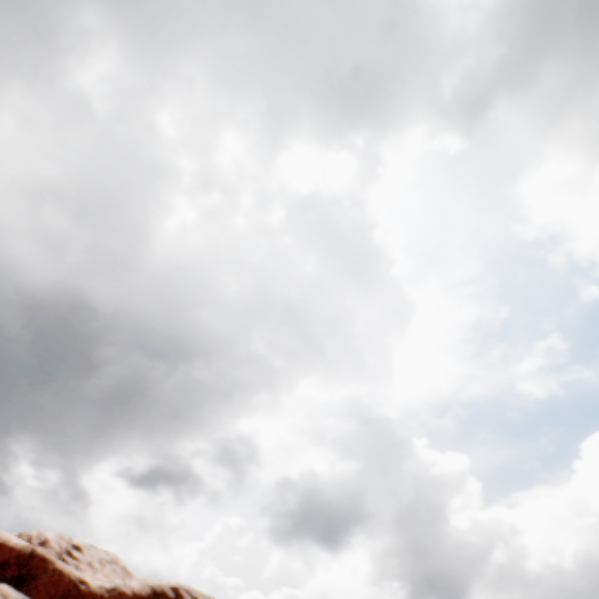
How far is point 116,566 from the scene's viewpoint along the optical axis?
39.3 m

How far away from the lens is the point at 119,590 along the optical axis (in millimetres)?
29327

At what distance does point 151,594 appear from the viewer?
1187 inches

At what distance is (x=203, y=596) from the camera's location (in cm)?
3282

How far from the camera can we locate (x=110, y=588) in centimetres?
2920
